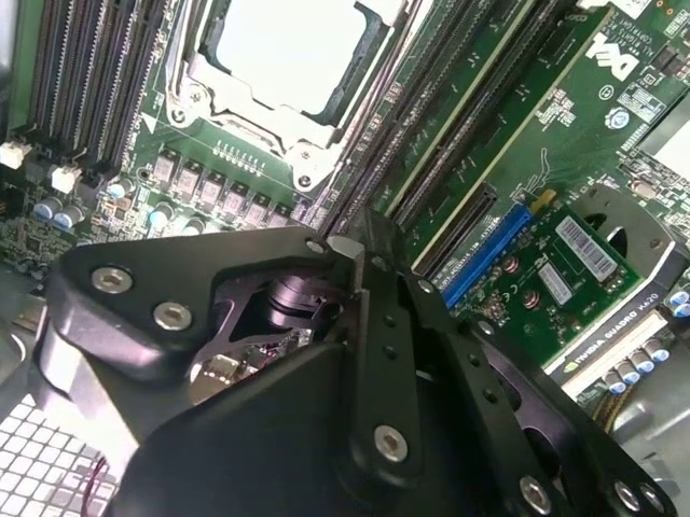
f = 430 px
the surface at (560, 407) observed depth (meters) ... 0.10
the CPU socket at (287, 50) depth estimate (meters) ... 0.15
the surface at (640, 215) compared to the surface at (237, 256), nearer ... surface at (237, 256)
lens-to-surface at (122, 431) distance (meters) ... 0.06
